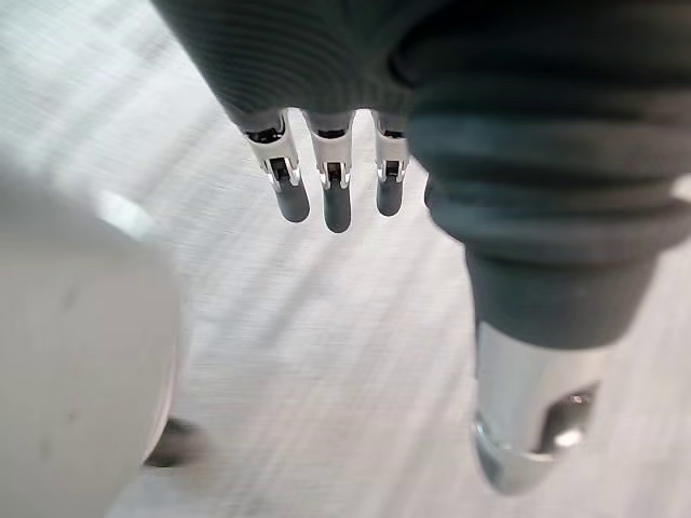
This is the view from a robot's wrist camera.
Question: In this image, is the dark ribbed cover at 324,54 over 5 inches away from the camera?
A: Yes
B: No
Answer: B: No

Question: Please identify which of the spot at pixel 246,275 and the spot at pixel 567,428 is nearest the camera.
A: the spot at pixel 567,428
B: the spot at pixel 246,275
Answer: A: the spot at pixel 567,428

Question: Which is closest to the camera between the spot at pixel 378,319 and the spot at pixel 270,83?
A: the spot at pixel 270,83
B: the spot at pixel 378,319
Answer: A: the spot at pixel 270,83

Question: Range to the spot at pixel 313,39?
A: 5.1 inches
B: 2.4 inches
Answer: B: 2.4 inches

Question: From this vantage point, how far off is the spot at pixel 398,91?
A: 8.3 inches
B: 4.7 inches
C: 2.6 inches
Answer: C: 2.6 inches

Question: Tell me how far into the scene the spot at pixel 241,179 sits, measured from the camera.
A: 21.3 inches
B: 44.4 inches
Answer: A: 21.3 inches

Question: How far is the spot at pixel 246,275 located from the dark ribbed cover at 324,54?
A: 9.2 inches
B: 19.7 inches
C: 42.3 inches
D: 4.3 inches
Answer: B: 19.7 inches

